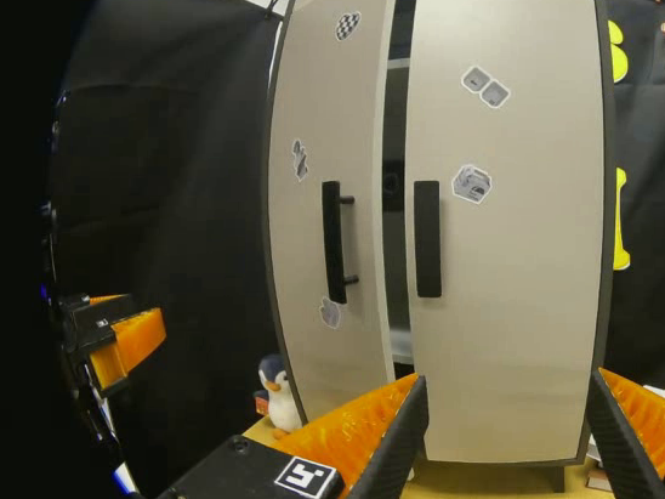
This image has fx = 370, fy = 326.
Input: From the camera's point of view, which is nearer: the spot at (370, 420) or the spot at (456, 159)? Reply in plain English.
Output: For the spot at (370, 420) versus the spot at (456, 159), closer to the camera is the spot at (370, 420).
Input: From the camera's point of view, which is nearer: the spot at (433, 198) or the spot at (240, 299)? Reply in plain English.
Output: For the spot at (433, 198) versus the spot at (240, 299), closer to the camera is the spot at (433, 198).
Input: From the camera's point of view, which is nearer: the spot at (194, 290) or the spot at (540, 67)? Reply in plain English.
Output: For the spot at (194, 290) versus the spot at (540, 67), closer to the camera is the spot at (540, 67).
Input: Measure the spot at (540, 67) to the spot at (223, 421), straight line. In inches, please. Reply in plain English.
Output: The distance from the spot at (540, 67) to the spot at (223, 421) is 62.4 inches.
